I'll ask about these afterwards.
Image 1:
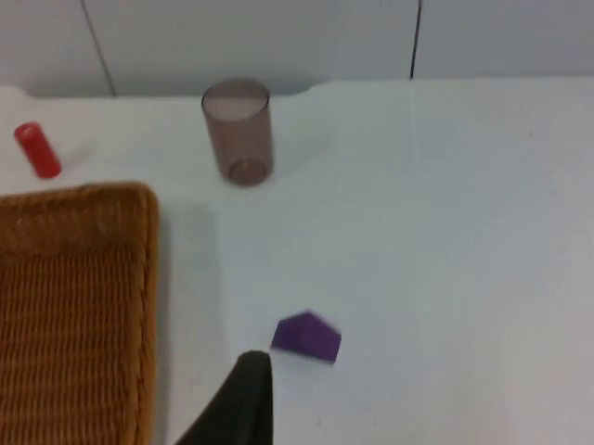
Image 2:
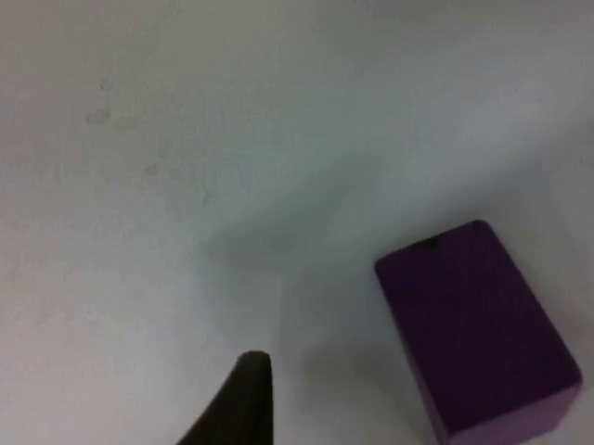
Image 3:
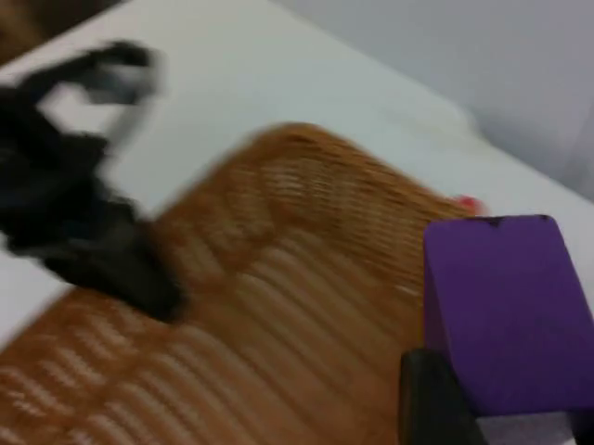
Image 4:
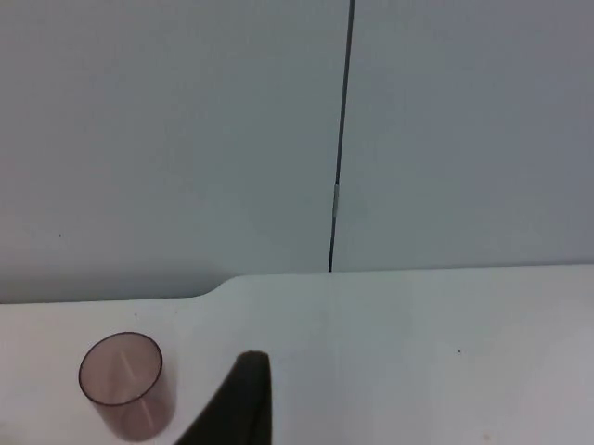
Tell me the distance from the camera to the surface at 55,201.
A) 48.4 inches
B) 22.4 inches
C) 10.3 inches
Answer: B
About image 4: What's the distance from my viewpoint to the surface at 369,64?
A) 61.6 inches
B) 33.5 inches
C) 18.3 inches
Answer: C
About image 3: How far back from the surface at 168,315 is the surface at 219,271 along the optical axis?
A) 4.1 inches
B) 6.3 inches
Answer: B
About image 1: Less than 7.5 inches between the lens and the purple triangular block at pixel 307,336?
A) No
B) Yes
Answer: A
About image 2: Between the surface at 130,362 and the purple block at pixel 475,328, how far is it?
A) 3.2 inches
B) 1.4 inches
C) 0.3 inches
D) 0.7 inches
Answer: A
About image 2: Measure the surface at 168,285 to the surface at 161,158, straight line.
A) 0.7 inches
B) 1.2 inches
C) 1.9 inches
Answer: B
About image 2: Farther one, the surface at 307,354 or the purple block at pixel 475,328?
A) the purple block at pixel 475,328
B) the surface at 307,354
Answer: B
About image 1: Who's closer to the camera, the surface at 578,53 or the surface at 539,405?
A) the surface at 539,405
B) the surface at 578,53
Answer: A
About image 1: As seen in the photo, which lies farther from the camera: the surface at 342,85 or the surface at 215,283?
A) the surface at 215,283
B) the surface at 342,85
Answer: B
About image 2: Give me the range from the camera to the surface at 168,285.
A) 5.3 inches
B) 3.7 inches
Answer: A
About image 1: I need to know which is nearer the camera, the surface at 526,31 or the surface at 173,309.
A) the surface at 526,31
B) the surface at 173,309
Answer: B
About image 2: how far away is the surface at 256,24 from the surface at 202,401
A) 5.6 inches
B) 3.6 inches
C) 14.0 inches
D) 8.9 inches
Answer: B
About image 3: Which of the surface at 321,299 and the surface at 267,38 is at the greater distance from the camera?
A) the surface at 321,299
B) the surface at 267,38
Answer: B
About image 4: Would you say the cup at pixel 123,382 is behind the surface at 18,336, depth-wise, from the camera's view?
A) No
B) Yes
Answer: A
